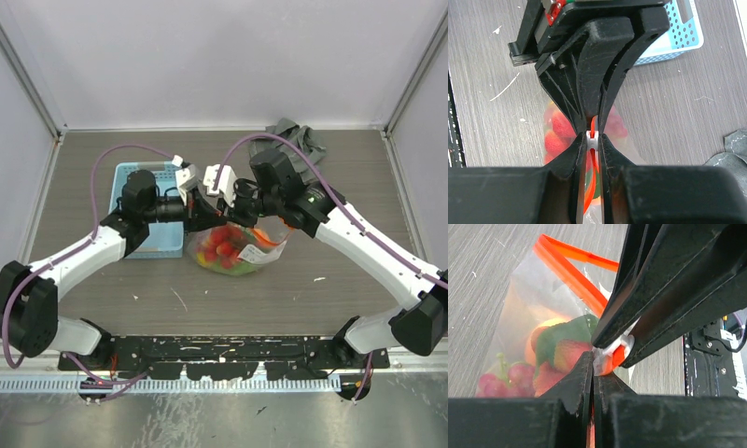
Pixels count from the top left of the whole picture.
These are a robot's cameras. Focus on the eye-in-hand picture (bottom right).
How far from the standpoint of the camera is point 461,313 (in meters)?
0.365

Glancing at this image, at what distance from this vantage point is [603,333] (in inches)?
4.28

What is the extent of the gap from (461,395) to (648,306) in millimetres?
303

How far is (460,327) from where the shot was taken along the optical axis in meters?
0.354

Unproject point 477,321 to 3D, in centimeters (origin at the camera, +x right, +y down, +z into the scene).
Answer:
(-18.0, -2.1, 36.6)

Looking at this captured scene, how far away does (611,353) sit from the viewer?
4.38 inches

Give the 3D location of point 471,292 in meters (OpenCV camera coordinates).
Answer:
(-0.201, -0.070, 0.387)

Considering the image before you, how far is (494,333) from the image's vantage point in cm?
36.3

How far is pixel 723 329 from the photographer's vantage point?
52.2 cm

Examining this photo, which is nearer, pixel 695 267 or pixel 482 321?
pixel 695 267

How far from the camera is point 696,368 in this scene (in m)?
0.448

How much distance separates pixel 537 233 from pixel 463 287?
0.199 m

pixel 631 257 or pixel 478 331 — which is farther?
pixel 478 331

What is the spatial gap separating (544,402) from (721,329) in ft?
1.821

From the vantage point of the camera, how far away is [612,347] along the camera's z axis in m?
0.110

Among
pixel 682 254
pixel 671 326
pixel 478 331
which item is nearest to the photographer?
pixel 682 254

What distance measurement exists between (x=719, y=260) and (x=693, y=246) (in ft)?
0.057
